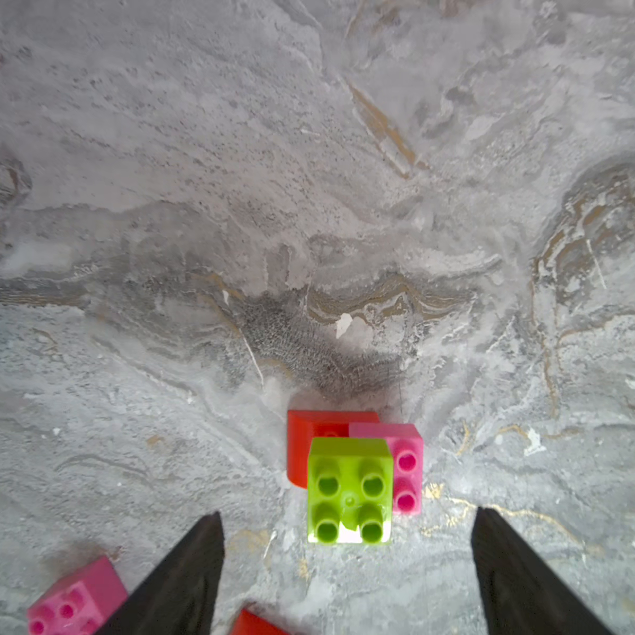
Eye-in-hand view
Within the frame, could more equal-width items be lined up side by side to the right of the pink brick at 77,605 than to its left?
yes
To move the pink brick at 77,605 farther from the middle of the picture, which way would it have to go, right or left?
left
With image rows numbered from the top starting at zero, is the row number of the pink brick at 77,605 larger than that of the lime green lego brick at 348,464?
yes
